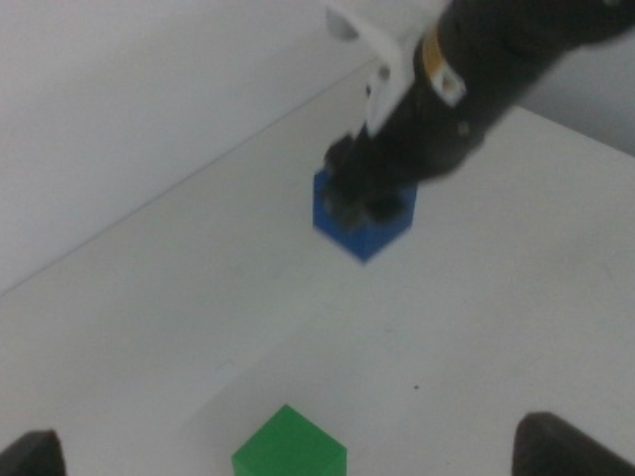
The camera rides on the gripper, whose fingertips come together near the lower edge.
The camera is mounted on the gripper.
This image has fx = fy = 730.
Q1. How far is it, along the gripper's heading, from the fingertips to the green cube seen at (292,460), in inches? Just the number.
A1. 10.1

